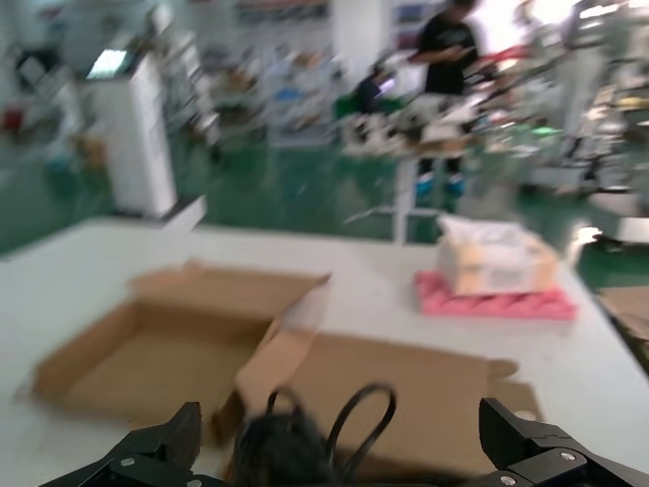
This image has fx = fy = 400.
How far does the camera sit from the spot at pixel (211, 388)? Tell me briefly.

The depth is 48.9 centimetres.

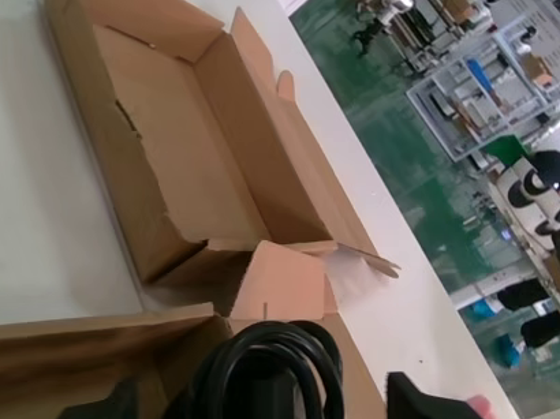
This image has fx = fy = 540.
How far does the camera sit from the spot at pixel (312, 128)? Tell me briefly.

The depth is 72.1 centimetres.

